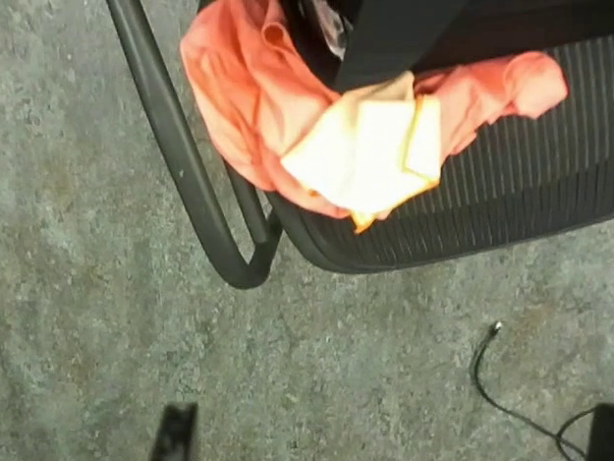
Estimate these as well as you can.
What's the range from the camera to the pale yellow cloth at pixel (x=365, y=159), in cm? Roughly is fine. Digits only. 71
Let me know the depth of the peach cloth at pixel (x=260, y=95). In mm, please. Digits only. 744
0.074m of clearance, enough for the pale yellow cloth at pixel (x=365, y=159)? no
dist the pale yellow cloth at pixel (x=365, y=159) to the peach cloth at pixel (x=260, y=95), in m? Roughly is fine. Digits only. 0.13
